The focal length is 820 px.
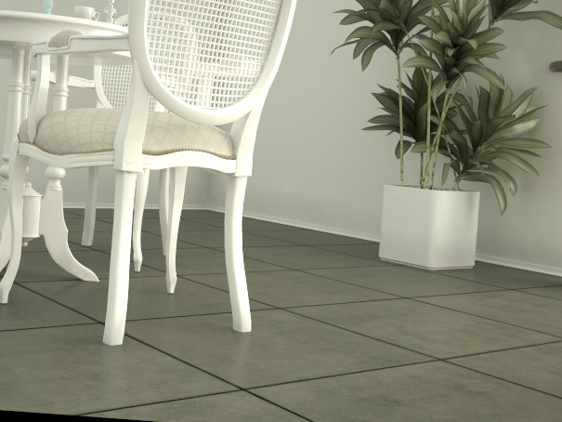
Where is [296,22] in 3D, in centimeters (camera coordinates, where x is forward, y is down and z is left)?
(526, -122, -10)

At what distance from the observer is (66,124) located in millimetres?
2076

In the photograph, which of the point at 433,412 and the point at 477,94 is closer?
the point at 433,412

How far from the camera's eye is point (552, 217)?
3914mm

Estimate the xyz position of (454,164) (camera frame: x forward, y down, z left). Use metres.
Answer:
(3.80, -0.22, -0.79)

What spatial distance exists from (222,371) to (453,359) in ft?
2.07

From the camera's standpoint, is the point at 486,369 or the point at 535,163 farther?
the point at 535,163

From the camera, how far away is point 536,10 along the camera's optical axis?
3.96m

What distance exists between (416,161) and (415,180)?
106 millimetres

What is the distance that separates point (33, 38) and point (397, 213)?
205 cm

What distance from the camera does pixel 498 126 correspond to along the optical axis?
12.6 ft

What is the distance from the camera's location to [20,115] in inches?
101

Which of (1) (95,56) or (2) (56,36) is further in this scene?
(1) (95,56)

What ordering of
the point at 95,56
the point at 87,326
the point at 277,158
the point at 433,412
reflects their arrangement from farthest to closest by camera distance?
the point at 277,158
the point at 95,56
the point at 87,326
the point at 433,412

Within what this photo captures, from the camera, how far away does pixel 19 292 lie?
2457 millimetres

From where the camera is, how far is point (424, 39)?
3.49m

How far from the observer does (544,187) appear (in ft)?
12.9

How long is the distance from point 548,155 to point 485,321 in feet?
5.05

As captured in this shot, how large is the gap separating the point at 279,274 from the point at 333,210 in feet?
6.00

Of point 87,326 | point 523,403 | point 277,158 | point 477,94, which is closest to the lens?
point 523,403

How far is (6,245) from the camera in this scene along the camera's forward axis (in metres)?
2.56

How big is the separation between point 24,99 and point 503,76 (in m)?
2.43

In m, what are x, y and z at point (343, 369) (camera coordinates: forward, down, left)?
(1.92, 0.36, -0.14)
